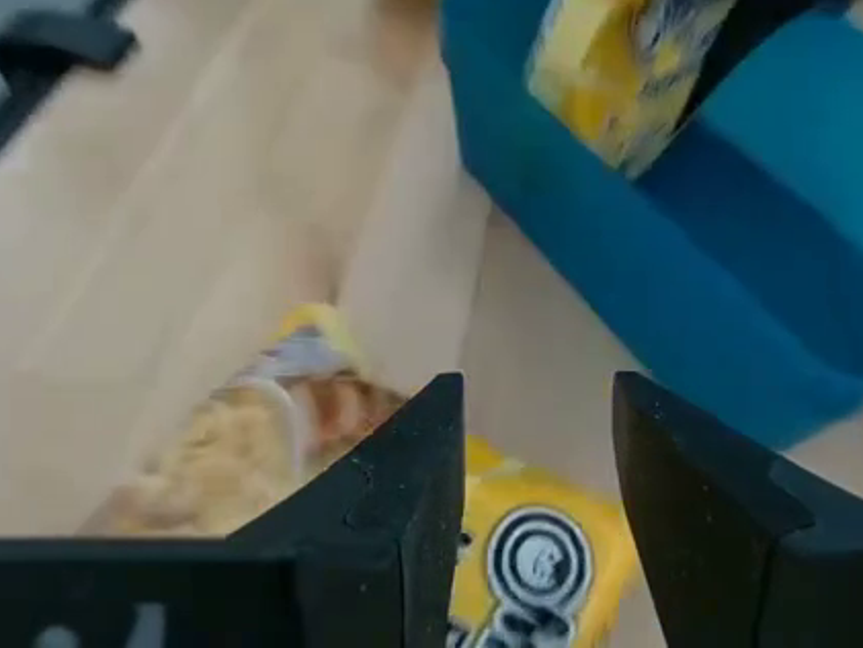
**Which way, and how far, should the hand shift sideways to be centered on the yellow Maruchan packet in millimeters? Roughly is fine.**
32 millimetres right.

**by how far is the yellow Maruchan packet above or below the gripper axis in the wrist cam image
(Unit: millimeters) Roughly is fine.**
59 millimetres up.

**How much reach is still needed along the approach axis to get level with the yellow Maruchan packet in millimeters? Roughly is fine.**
105 millimetres.

